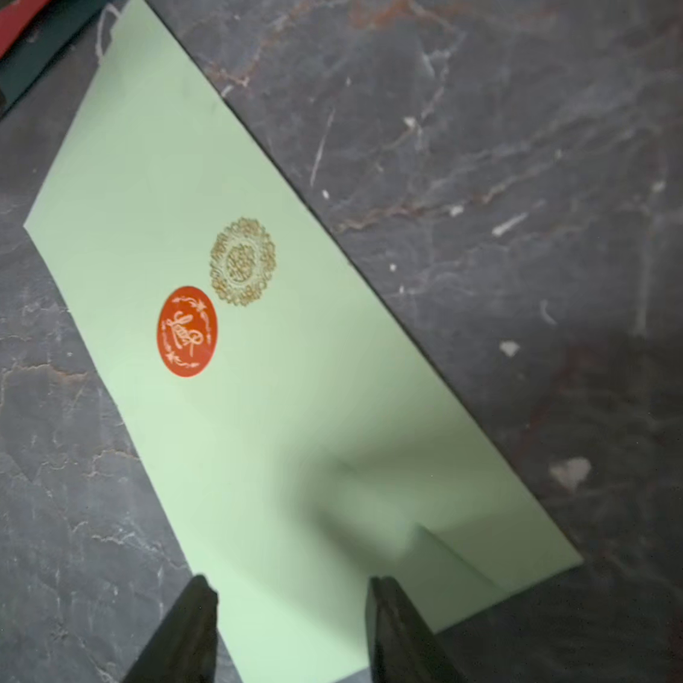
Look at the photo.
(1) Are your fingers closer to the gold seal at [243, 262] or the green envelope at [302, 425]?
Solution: The green envelope
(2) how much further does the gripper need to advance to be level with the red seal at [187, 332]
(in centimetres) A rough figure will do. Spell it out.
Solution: Seven centimetres
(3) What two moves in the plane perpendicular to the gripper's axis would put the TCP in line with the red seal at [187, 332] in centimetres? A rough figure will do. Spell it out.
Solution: Left: four centimetres, up: three centimetres
